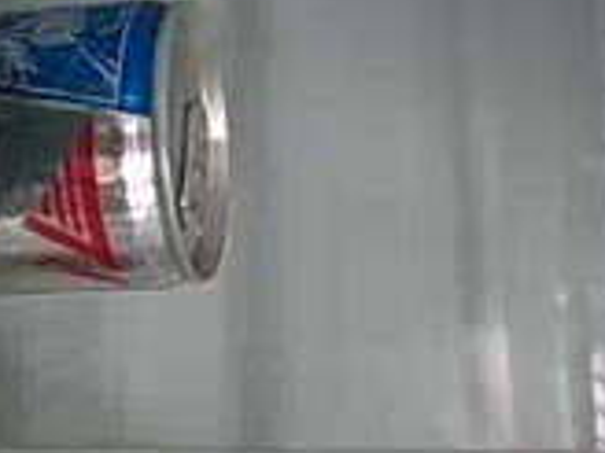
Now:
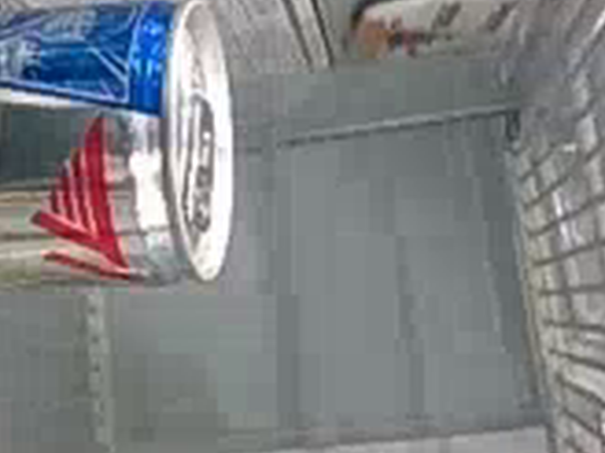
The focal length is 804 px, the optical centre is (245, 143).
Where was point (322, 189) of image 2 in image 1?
[336, 42]
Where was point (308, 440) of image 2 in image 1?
out of view
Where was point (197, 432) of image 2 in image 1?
[82, 448]
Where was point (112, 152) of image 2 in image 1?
moved
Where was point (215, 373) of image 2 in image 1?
[121, 351]
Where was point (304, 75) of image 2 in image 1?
out of view
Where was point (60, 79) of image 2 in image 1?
moved
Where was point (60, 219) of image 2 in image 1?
moved
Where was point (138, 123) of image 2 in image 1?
moved
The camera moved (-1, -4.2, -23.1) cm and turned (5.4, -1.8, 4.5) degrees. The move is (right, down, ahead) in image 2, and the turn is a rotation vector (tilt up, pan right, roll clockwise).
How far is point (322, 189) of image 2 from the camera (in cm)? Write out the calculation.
Same point in image 1: (336, 42)
Lens distortion: small
Corrected for the turn = (336, 42) rotated by (-5.4, 1.8, -4.5) degrees = (356, 110)
Parallax in y = 110 − 189 = -79 px
Pixels from centre = 110 − 143 = -33 px
Depth = (focal length × move down − pixels from centre × move ahead) / parallax = (804 × (-4.2) − (-33) × (-23.1)) / (-79) = (-3376.8 − 762.3) / (-79) = -4139.1 / (-79) = 52.4 cm
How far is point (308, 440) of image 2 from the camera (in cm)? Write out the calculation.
Same point in image 1: out of view, so can't triangulate
Depth by eye ≈ 50.3 cm
